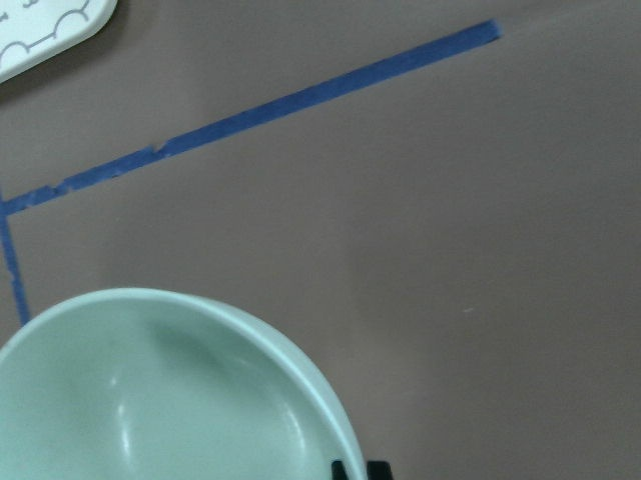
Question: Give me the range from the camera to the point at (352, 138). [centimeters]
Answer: 23.4

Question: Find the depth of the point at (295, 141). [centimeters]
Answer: 24.3

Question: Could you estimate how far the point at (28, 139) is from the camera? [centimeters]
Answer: 29.8

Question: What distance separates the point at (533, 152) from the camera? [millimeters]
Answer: 209

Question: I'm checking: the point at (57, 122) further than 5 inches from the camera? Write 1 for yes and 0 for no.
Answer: 1

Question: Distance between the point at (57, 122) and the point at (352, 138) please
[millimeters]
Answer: 191

